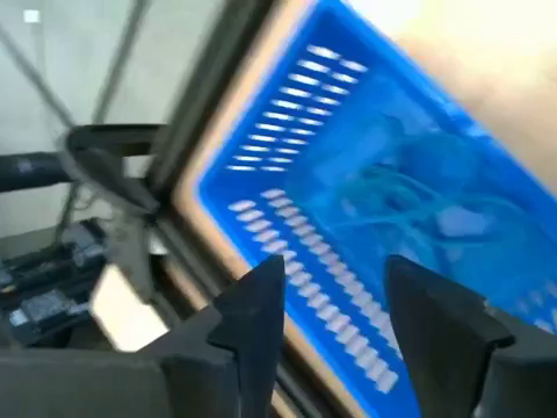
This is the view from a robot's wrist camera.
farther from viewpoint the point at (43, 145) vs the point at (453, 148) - the point at (43, 145)
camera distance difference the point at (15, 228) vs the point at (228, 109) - 97.8 in
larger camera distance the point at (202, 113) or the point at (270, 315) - the point at (202, 113)
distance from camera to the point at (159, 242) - 11.1 in
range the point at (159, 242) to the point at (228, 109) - 4.3 in
